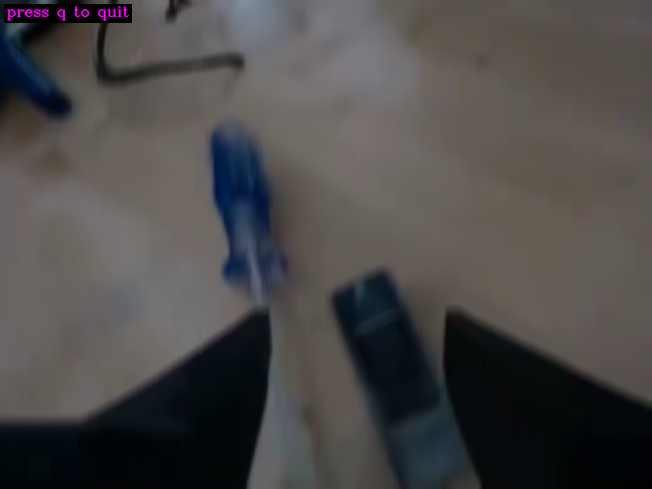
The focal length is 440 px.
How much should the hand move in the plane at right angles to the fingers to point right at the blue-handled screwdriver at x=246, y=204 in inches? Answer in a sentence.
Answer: The offset is 1.5 inches left and 0.3 inches up.
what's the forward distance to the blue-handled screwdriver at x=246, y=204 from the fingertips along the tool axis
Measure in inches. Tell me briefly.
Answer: The blue-handled screwdriver at x=246, y=204: 3.3 inches.
